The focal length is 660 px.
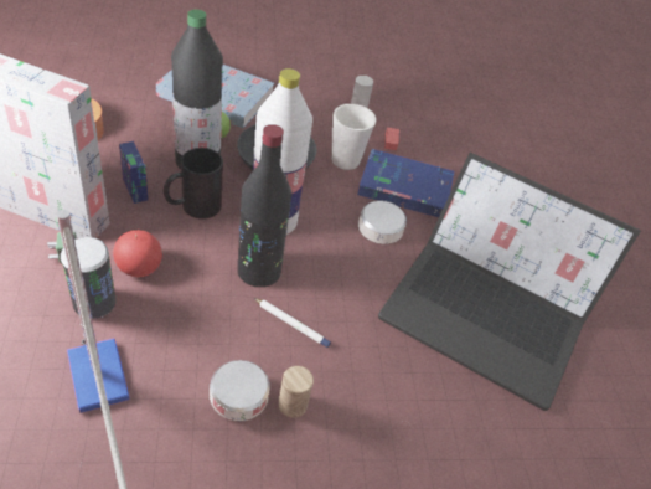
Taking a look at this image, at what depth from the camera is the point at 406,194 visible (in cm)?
127.9

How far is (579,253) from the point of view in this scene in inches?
43.70

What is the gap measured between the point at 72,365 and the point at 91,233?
252 millimetres

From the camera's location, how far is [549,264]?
3.723ft

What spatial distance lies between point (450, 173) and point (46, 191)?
761 millimetres

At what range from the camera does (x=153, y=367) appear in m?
0.978

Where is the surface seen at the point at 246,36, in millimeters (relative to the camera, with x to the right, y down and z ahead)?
(-197, -514, 1634)

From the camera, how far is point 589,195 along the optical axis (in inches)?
54.97

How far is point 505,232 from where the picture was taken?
1152mm

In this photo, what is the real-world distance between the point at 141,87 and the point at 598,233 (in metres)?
0.973

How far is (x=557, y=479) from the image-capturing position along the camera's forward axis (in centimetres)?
94.8

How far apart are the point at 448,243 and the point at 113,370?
0.614 m

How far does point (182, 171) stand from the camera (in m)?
1.136

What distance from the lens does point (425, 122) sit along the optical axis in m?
1.494

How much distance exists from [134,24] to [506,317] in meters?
1.124

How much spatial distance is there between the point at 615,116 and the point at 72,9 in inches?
53.22

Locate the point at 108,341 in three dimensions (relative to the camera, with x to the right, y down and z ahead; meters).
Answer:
(-0.324, 0.146, 0.980)

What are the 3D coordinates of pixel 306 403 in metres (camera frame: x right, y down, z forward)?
(-0.027, 0.228, 0.943)
